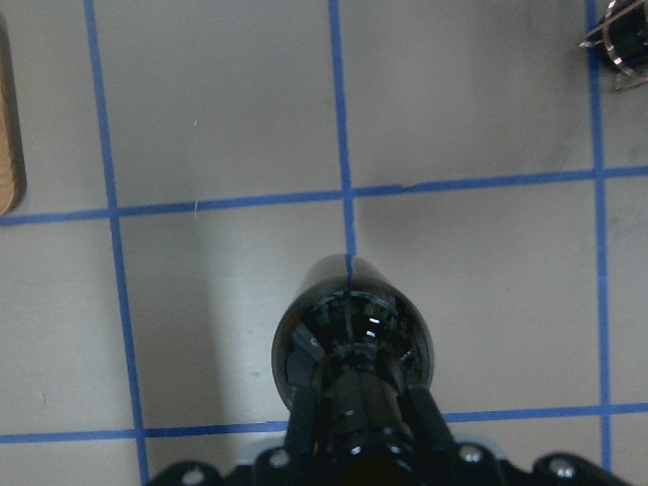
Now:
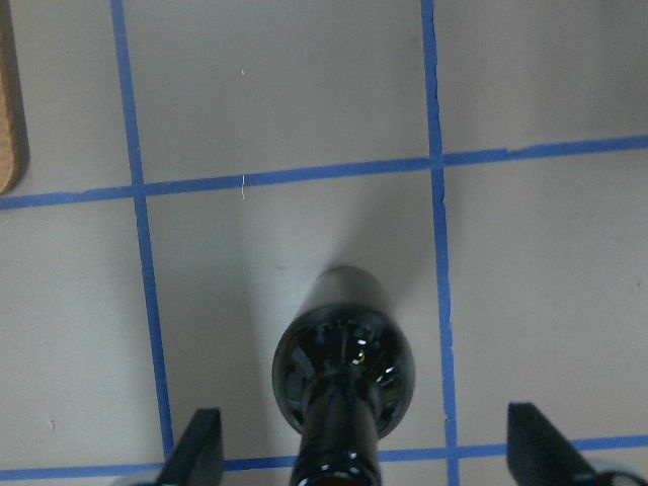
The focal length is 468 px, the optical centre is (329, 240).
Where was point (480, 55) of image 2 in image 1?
[381, 112]
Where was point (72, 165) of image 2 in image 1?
[61, 191]
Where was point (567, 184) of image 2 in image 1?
[448, 213]
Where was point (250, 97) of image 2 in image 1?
[203, 141]
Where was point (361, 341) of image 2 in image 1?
moved
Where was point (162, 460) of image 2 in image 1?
[132, 426]
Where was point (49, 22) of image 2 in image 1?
[42, 78]
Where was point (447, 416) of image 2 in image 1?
hidden
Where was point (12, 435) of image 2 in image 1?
[11, 407]
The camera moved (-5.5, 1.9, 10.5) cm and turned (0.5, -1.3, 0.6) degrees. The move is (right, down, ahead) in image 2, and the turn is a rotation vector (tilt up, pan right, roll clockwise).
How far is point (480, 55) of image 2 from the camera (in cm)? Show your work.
In image 1: (381, 112)
Lens distortion: small
Corrected for the turn = (381, 112) rotated by (-0.5, 1.3, -0.6) degrees = (390, 115)
Parallax in x = 390 − 480 = -90 px
Pixels from centre = 390 − 329 = 61 px
Depth = (focal length × move right − pixels from centre × move ahead) / parallax = (468 × (-5.5) − 61 × 10.5) / (-90) = (-2574 − 640.5) / (-90) = -3214.5 / (-90) = 35.7 cm
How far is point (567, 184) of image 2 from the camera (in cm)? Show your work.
In image 1: (448, 213)
Lens distortion: small
Corrected for the turn = (448, 213) rotated by (-0.5, 1.3, -0.6) degrees = (459, 216)
Parallax in x = 459 − 567 = -108 px
Pixels from centre = 459 − 329 = 130 px
Depth = (focal length × move right − pixels from centre × move ahead) / parallax = (468 × (-5.5) − 130 × 10.5) / (-108) = (-2574 − 1365) / (-108) = -3939 / (-108) = 36.5 cm
